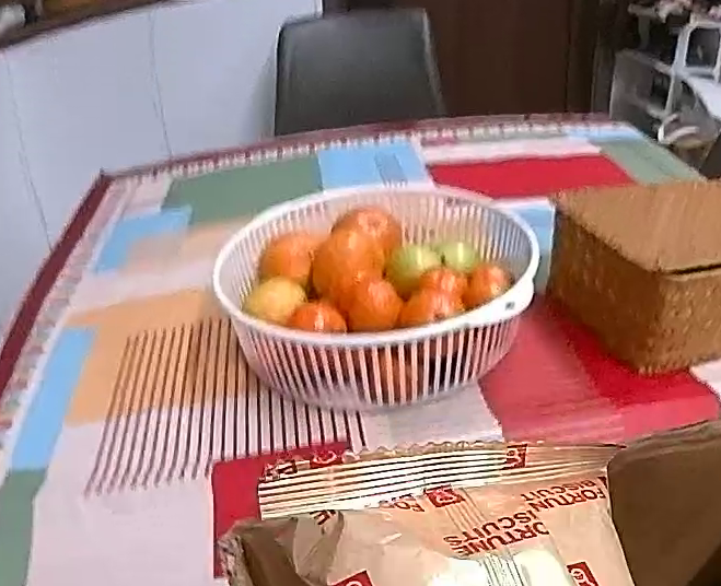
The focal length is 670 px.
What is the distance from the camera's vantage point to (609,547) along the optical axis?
0.338 feet

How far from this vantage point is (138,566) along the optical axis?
0.379 m

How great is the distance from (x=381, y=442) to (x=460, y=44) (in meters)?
2.103

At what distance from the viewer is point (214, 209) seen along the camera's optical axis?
85.6 centimetres

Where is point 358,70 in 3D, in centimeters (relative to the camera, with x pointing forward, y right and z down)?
(156.2, -2.3, -53.6)

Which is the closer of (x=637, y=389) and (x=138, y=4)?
(x=637, y=389)

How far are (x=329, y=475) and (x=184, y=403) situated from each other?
0.424 metres

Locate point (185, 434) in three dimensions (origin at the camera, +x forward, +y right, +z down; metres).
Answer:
(0.481, -0.132, 0.099)

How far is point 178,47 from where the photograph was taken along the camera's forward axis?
172.8 cm

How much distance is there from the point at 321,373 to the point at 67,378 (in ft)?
0.844

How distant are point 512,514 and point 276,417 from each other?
0.394 m

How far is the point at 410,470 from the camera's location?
11.6cm

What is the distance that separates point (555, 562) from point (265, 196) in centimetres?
81.4

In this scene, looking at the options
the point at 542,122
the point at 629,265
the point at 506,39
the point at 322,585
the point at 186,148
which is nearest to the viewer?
the point at 322,585

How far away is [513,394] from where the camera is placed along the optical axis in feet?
1.575

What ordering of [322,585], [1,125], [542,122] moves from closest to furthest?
[322,585], [542,122], [1,125]

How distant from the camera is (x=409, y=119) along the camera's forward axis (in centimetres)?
158.5

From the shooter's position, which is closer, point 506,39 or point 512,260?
point 512,260

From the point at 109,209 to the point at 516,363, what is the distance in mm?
653

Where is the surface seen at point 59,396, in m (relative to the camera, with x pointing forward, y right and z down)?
(0.539, -0.263, 0.075)

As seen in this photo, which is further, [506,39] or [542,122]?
[506,39]

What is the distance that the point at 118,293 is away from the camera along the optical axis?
689mm

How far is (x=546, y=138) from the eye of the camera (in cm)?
100.3
